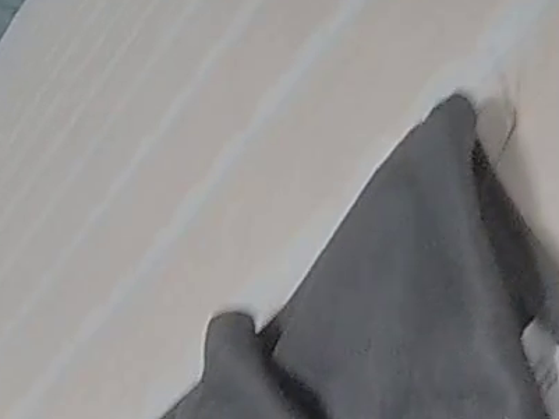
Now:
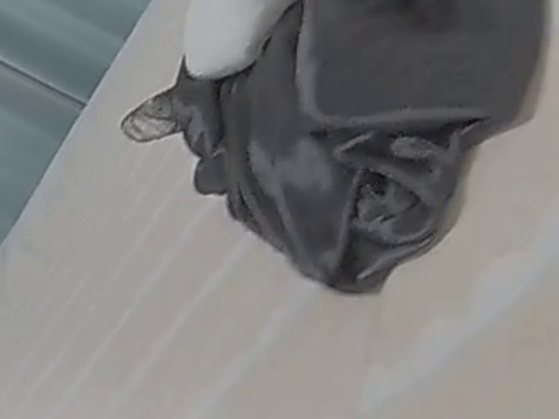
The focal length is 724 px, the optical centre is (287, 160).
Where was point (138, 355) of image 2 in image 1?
[263, 78]
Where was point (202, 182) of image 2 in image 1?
out of view
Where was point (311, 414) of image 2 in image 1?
out of view
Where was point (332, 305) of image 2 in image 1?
out of view
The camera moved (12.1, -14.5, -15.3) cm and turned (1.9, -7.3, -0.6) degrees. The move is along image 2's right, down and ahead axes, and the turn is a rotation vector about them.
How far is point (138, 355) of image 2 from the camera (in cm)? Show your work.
Match in image 1: (263, 78)
Lens distortion: small
Without the rotation = (263, 78) rotated by (-1.9, 7.3, 0.6) degrees = (356, 102)
Shift in y = 102 - 355 = -253 px
Pixels from centre = 102 - 160 = -58 px
Depth = (focal length * move down - pixels from centre * move ahead) / shift = (724 * (-14.5) - (-58) * (-15.3)) / (-253) = (-10498 - 887.4) / (-253) = -11385.4 / (-253) = 45.0 cm
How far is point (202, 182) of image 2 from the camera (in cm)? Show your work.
Match in image 1: out of view, so can't triangulate
Estimated depth: about 40.7 cm
